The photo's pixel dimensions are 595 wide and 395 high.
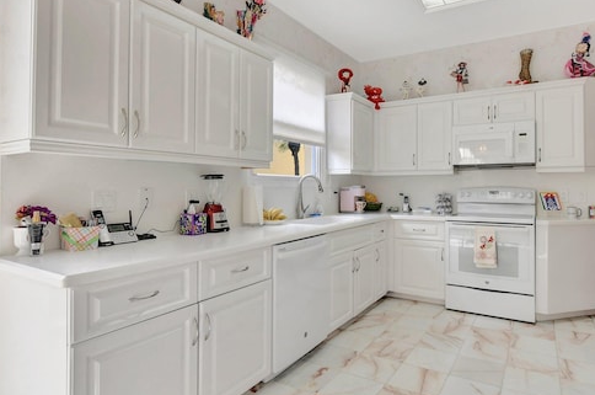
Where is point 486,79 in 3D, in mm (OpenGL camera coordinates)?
(2111, 1318, -3894)

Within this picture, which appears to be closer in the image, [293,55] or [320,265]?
[320,265]

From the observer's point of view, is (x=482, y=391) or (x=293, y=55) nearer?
(x=482, y=391)

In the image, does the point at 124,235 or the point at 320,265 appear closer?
the point at 124,235

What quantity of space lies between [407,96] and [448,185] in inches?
46.1

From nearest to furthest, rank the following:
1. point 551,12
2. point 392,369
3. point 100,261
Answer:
1. point 100,261
2. point 392,369
3. point 551,12

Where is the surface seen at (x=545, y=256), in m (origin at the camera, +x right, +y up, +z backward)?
(2.22, -0.53, -3.11)

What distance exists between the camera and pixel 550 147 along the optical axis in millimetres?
3297

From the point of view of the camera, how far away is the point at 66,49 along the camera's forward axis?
5.28 ft

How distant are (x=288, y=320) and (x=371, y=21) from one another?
2.84 m

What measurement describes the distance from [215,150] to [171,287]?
2.98ft

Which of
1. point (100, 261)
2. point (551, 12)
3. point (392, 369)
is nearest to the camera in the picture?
point (100, 261)

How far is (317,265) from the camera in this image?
2674 millimetres

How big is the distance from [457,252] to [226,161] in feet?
7.90

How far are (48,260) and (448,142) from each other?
3518 mm

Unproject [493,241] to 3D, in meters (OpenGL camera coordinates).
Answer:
(1.81, -0.41, -3.25)

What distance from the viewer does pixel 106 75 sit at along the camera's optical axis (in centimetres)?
174

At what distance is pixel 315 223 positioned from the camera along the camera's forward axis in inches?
121

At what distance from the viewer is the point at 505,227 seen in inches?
127

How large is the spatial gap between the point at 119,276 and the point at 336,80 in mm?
3368

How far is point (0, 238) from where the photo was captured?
1.76m

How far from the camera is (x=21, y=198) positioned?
180 centimetres

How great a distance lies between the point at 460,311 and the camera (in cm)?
348
